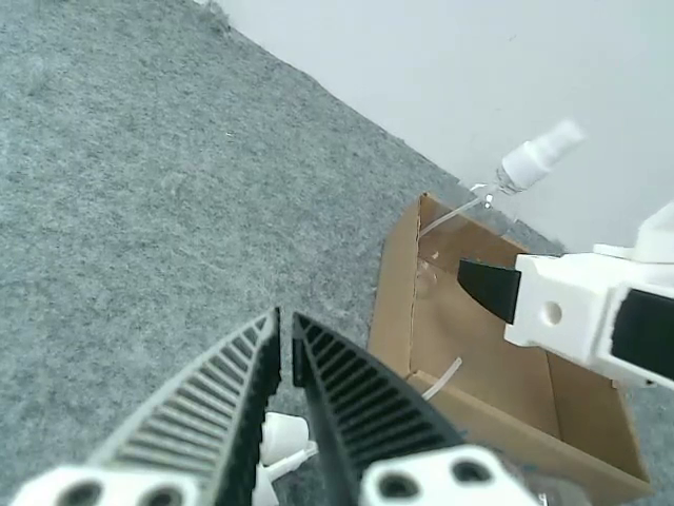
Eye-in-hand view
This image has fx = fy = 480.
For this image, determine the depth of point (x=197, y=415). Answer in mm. 94 mm
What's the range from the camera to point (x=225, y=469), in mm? 82 mm
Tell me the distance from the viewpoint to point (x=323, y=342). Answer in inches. 4.8 in
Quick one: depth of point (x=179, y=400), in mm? 97 mm
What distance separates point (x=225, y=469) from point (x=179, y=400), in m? 0.021 m
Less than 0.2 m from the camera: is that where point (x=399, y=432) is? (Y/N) Y
